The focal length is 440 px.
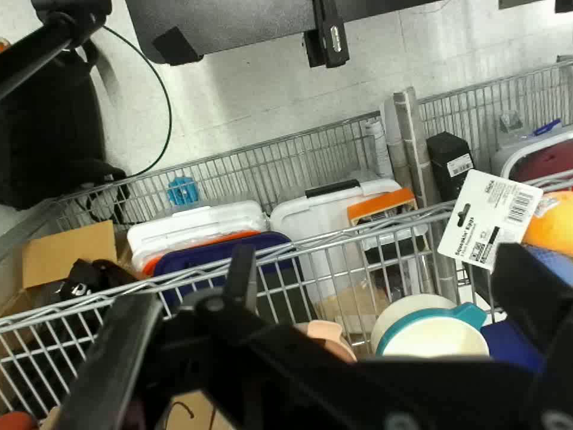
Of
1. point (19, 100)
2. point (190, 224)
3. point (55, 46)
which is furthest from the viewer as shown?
point (190, 224)

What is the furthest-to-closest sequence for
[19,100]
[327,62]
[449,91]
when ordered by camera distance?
[449,91] > [19,100] > [327,62]

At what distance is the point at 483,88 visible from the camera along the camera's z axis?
3.496ft

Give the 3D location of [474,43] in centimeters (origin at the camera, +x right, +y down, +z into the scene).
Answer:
(47.4, -43.2, 109.0)

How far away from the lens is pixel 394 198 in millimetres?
883

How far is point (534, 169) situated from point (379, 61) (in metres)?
0.452

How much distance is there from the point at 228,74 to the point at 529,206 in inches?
32.73

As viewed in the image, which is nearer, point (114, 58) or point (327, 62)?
point (327, 62)

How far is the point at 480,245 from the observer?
0.477m

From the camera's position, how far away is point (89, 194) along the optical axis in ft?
3.693

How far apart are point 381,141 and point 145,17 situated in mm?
718

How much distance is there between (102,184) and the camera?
3.659 ft

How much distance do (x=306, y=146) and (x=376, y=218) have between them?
349 mm

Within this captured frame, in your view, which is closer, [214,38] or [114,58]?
[214,38]

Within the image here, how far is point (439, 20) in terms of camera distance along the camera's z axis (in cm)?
106.9

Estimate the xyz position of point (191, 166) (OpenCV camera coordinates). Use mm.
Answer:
(-250, -128, 1158)

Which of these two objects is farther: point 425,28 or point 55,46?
point 425,28

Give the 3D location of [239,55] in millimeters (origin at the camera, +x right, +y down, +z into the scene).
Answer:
(-115, -393, 1082)

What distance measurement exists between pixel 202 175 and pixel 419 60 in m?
0.634

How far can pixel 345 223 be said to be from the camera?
0.936 metres

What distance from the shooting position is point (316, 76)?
1.108 metres

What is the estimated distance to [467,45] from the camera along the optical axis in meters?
1.091

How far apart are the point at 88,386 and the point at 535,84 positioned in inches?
48.98
